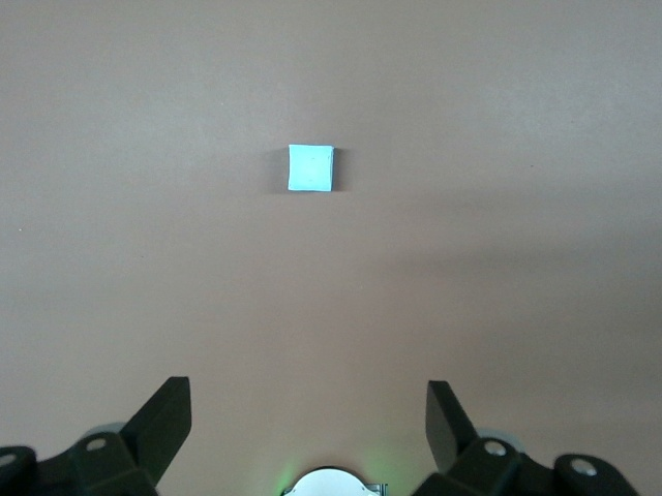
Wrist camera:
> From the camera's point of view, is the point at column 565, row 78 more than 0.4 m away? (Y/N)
Y
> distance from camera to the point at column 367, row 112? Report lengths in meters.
~0.582 m
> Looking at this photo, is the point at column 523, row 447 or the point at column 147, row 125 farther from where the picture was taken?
the point at column 523, row 447
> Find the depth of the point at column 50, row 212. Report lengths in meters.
~0.624 m
